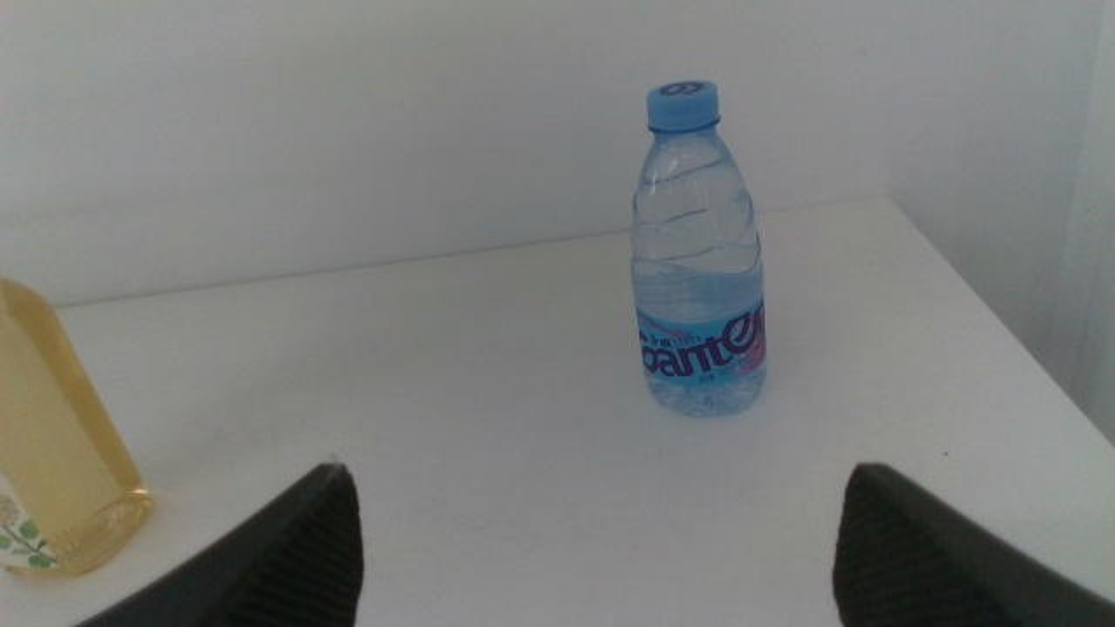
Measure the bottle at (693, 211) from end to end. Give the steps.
Real size ≈ 16.4 cm
Opposite edges: (688, 83), (703, 415)
Apparent size = sqrt((703 - 688)^2 + (415 - 83)^2) = 332 px
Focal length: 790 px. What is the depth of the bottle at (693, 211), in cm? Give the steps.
Distance from the camera = focal length * real size / apparent size = 790 * 16.4 / 332 = 39.0 cm
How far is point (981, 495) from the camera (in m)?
0.336
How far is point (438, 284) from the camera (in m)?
0.605
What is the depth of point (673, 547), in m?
0.336
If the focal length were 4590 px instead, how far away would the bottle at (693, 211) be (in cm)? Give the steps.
Distance from the camera = focal length * real size / apparent size = 4590 * 16.4 / 332 = 226.7 cm
